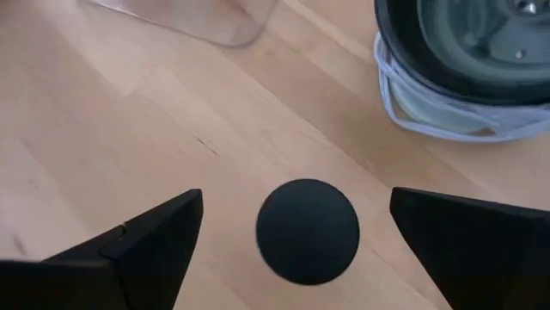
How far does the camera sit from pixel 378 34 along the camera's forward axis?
248mm

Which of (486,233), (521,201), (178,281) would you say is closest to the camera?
(486,233)

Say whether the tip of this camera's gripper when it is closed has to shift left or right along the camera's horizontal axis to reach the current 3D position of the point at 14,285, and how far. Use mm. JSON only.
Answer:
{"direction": "left", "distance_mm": 47}

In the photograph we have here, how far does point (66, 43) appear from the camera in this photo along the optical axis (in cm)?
28.6

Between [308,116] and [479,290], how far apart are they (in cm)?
19.0

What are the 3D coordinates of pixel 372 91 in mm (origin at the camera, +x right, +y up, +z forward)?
(87, 56, 248)

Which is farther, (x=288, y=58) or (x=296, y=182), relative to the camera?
(x=288, y=58)

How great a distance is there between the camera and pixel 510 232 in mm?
62

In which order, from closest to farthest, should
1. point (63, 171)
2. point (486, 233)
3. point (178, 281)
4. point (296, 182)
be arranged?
point (486, 233)
point (178, 281)
point (296, 182)
point (63, 171)

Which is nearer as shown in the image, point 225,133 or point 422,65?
point 422,65

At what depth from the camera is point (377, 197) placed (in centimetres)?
22.2

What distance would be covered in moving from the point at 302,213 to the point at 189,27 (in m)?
0.242

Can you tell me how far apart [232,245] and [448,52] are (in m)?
0.199

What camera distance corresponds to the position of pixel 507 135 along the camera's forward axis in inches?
7.73

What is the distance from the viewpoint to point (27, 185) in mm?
244

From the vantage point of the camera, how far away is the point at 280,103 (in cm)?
25.1

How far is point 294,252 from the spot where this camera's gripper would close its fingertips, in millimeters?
25

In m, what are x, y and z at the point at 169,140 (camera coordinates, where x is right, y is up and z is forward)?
(-0.093, 0.012, 0.248)

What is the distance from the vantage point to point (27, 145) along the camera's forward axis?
10.06 inches

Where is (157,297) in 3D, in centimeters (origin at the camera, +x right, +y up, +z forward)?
(-3.2, -3.8, 7.5)

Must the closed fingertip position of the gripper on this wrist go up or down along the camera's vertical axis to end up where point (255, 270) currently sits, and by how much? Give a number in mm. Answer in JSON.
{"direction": "down", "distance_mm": 70}

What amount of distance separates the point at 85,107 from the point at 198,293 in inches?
7.90

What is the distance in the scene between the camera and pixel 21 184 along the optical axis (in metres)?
0.245

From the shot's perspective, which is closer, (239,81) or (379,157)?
(379,157)

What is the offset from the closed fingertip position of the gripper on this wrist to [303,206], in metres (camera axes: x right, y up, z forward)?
(0.002, -0.004, 0.014)

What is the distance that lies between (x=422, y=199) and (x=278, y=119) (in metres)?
0.171

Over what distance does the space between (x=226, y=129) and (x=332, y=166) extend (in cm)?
9.7
